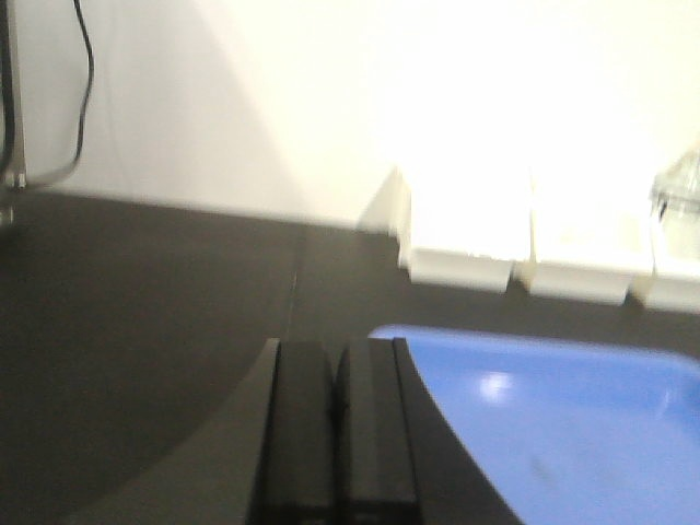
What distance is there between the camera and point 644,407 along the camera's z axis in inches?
19.29

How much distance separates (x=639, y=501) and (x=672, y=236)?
573 mm

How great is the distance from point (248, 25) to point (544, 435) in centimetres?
67.0

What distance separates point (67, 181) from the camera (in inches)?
34.37

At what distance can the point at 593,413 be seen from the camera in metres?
0.468

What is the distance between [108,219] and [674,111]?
87.0cm

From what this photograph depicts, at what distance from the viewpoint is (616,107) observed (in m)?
0.855

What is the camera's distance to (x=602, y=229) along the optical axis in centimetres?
80.2

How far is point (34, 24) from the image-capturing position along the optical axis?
79.1 centimetres

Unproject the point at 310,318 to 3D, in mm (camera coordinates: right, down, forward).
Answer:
(-28, 82, 570)

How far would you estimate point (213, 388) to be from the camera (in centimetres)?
43.5

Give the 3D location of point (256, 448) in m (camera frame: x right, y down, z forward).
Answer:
(-0.011, 0.030, 0.078)

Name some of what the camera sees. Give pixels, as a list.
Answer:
- black cable (89,76)

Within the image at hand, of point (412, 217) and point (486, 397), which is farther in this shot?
point (412, 217)

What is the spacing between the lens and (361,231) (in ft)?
2.881

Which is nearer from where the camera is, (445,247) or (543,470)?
(543,470)

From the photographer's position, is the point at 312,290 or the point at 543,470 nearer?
the point at 543,470

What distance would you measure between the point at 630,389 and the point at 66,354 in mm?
499
